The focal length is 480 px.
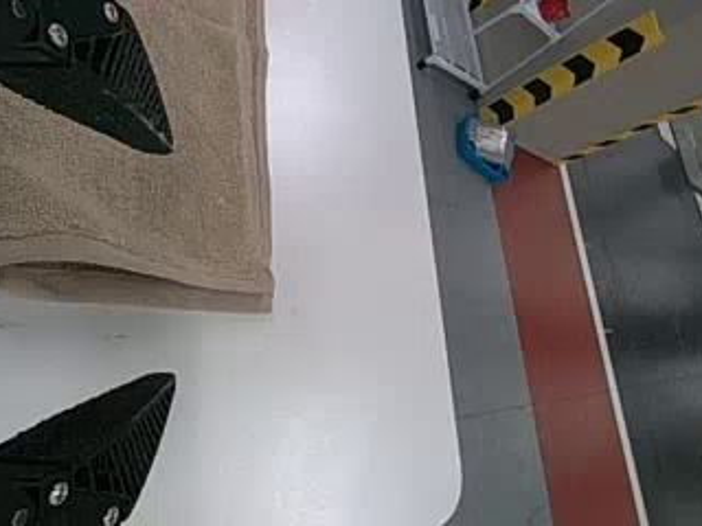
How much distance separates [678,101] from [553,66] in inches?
28.41

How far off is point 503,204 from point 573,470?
1238 mm

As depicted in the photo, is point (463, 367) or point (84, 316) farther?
point (463, 367)

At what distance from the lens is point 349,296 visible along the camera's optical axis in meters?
0.364

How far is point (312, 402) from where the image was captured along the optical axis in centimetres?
31.6

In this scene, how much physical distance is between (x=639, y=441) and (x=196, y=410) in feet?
10.052

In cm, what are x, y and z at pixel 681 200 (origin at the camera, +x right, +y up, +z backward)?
(355.2, 67.3, -502.5)

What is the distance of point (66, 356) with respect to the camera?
0.231 m

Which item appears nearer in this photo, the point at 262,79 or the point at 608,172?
the point at 262,79

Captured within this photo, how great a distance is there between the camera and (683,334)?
12.342 ft

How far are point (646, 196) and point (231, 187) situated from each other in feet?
15.353

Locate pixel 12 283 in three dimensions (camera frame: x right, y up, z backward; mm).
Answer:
(-155, -10, -218)

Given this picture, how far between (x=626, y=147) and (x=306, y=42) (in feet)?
14.733

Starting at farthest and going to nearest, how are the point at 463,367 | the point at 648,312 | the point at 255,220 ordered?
the point at 648,312 → the point at 463,367 → the point at 255,220

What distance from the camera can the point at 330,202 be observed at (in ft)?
1.240

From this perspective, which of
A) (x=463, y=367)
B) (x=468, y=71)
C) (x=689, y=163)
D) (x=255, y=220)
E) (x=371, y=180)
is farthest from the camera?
(x=689, y=163)

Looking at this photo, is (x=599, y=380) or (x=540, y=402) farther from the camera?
(x=599, y=380)

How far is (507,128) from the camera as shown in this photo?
2.354 m

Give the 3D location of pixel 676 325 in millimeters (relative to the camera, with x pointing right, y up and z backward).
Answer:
(2576, -495, -3699)

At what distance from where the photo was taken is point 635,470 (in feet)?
8.218

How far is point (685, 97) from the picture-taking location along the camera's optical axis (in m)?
2.213

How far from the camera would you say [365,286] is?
1.238 ft

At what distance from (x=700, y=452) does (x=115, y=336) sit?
13.802ft
